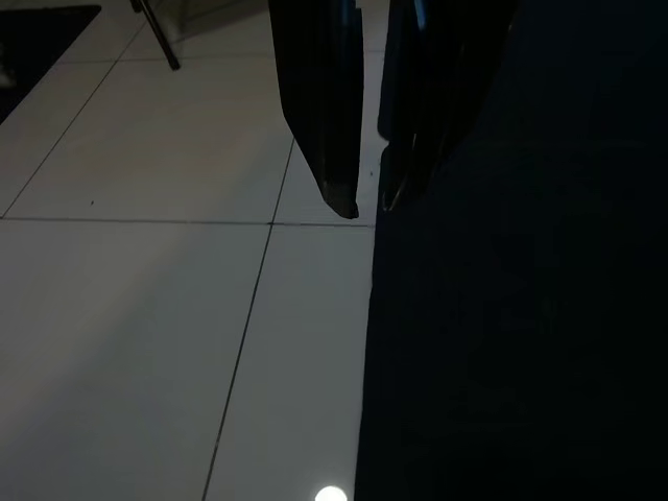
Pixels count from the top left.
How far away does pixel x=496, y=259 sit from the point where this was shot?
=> Its depth is about 53.3 centimeters.
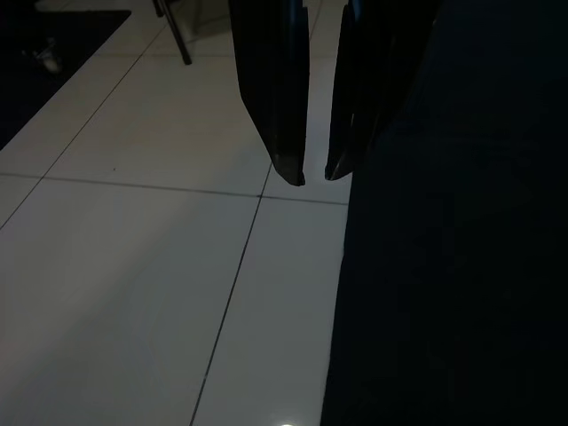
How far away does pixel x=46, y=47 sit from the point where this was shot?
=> Its depth is about 94.3 centimeters.
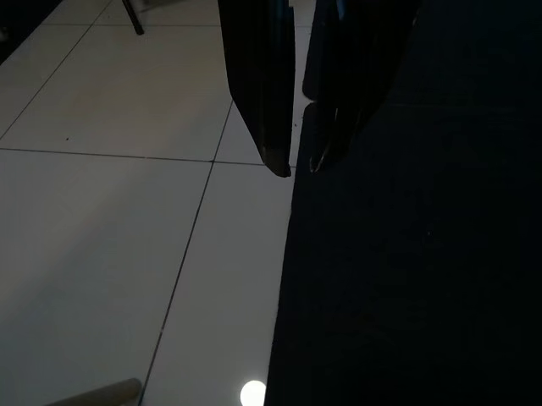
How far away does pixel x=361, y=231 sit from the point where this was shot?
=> Its depth is about 50.7 centimeters.
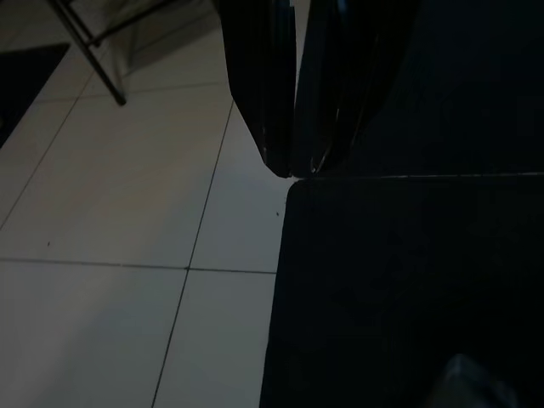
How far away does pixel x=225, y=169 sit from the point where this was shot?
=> Its depth is about 73.4 centimeters.
